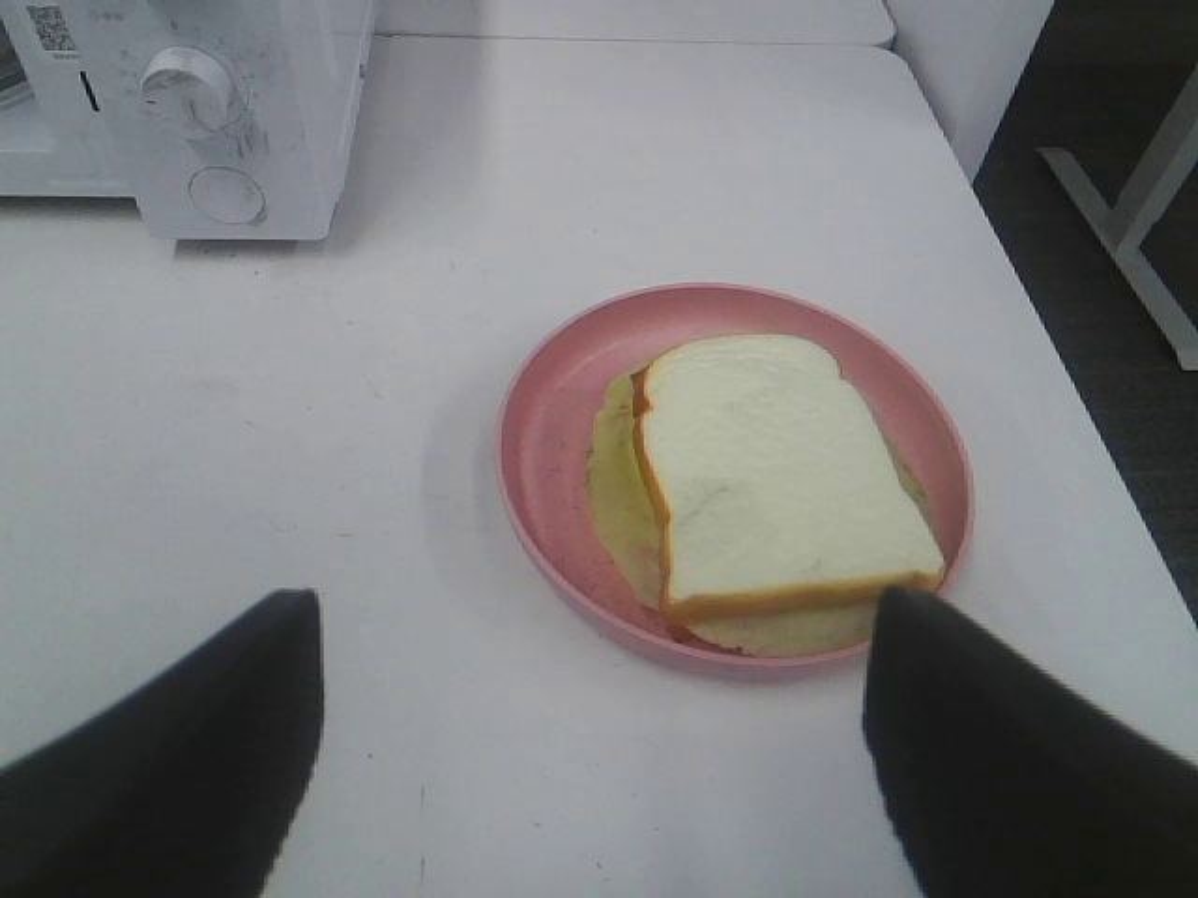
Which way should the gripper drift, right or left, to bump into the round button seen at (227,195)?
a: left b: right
a: left
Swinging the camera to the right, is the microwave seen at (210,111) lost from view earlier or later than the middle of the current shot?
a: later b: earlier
b: earlier
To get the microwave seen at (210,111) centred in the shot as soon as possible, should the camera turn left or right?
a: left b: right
a: left
